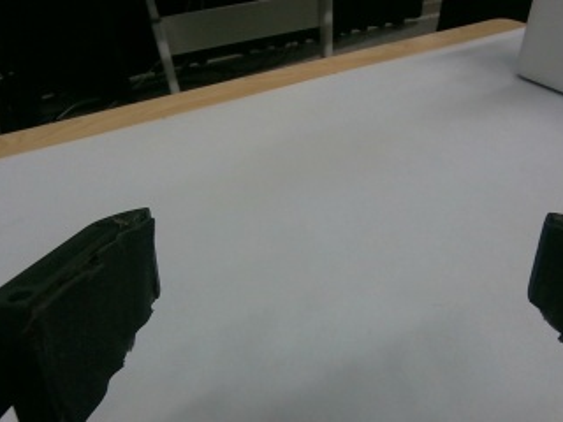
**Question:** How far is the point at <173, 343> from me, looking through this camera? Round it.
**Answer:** Around 20 centimetres

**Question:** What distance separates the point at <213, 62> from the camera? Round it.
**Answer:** Around 215 centimetres

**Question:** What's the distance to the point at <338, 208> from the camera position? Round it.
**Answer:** Around 27 centimetres

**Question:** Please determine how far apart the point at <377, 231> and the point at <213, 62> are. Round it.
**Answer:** Around 213 centimetres

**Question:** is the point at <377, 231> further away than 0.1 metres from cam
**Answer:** Yes

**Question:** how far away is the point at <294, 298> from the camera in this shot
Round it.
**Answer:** Around 22 centimetres

